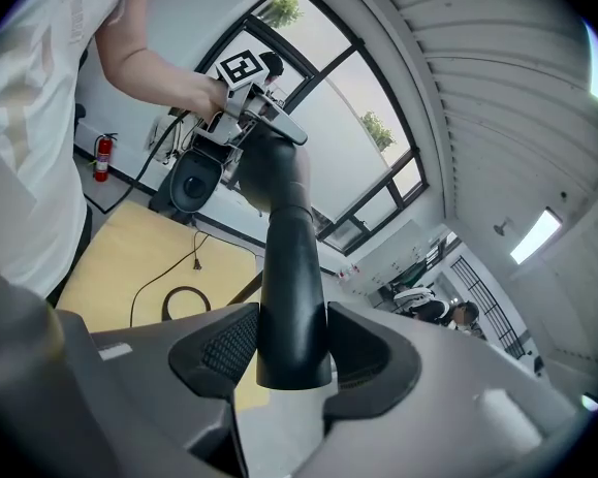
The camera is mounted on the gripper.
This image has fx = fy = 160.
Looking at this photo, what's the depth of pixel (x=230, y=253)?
64.8 cm.
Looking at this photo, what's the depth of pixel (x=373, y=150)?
181.9 cm.
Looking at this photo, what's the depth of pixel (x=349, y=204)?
239.6 cm.
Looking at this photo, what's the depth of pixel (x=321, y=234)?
263.4 cm.
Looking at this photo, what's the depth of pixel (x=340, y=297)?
270.2 cm.
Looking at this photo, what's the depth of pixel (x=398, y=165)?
199.8 cm.
